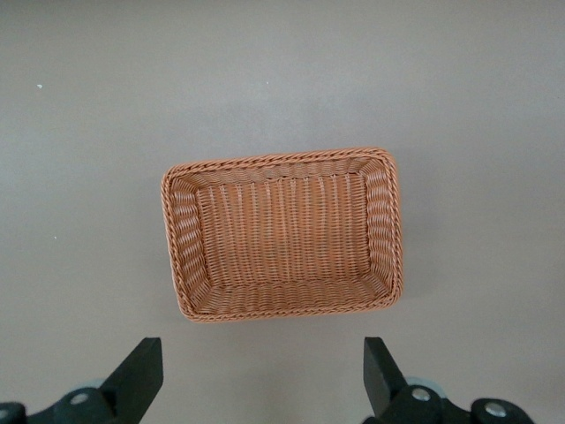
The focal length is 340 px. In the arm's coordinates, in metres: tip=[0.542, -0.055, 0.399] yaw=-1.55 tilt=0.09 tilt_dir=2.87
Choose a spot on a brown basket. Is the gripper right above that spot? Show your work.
Brown basket: pixel (282, 234)
Where the gripper would land: (284, 213)
Offset right in the picture ≈ -0.004 m
Offset up in the picture ≈ -0.035 m
Picture right, in the arm's axes = (cos(yaw), sin(yaw)) = (cos(-1.55), sin(-1.55)) = (0.021, -1.000)
Picture up, in the arm's axes = (-sin(yaw), cos(yaw)) = (1.000, 0.021)
Move = offset right × picture right + offset up × picture up = -0.004 × (0.021, -1.000) + (-0.035) × (1.000, 0.021) = (-0.035, 0.003) m
New position = tip + move = (0.542, -0.055) + (-0.035, 0.003) = (0.507, -0.052) m
Length of the move = √((-0.035)² + 0.003²) = 0.035 m
Lined up (within 0.02 m)? 0.035 ≥ 0.02, so no
